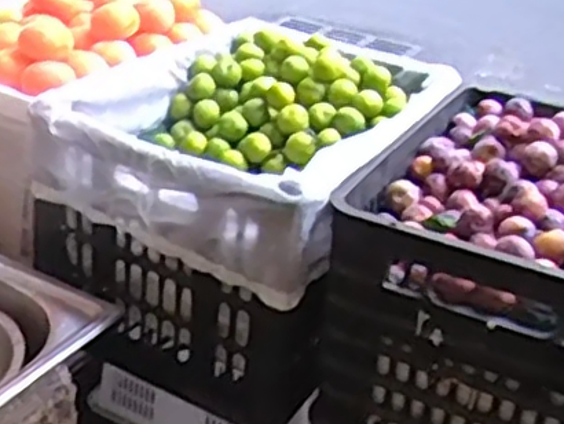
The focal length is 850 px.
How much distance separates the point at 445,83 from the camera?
125.3 cm

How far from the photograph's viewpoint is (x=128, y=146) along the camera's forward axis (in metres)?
0.876

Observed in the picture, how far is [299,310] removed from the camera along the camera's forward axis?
0.895m

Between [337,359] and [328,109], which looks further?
[328,109]

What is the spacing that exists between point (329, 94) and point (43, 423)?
2.026ft

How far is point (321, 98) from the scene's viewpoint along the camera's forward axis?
1176 millimetres

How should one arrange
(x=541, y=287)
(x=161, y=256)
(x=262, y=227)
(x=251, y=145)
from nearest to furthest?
(x=541, y=287), (x=262, y=227), (x=161, y=256), (x=251, y=145)

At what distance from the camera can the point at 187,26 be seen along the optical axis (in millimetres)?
1269

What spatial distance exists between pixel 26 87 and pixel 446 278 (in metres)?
0.547

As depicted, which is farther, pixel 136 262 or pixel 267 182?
pixel 136 262

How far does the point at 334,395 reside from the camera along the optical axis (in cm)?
92.2

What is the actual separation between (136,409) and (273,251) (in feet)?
1.387

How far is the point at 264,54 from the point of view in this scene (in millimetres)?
1273

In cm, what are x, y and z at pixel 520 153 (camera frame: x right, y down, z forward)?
(29.1, -7.2, 104.0)

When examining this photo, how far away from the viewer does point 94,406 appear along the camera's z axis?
1.182m

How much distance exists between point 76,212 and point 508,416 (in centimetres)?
51.5

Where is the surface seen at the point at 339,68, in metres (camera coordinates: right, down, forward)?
(0.081, -0.204, 1.196)

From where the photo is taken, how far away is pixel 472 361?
2.734 feet

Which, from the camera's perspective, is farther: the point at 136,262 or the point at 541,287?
the point at 136,262

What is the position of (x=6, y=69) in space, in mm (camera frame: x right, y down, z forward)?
(-346, -178, 1044)

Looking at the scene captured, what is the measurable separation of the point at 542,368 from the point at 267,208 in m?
0.295

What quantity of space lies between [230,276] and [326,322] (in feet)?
0.363

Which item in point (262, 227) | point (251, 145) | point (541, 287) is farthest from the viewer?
point (251, 145)
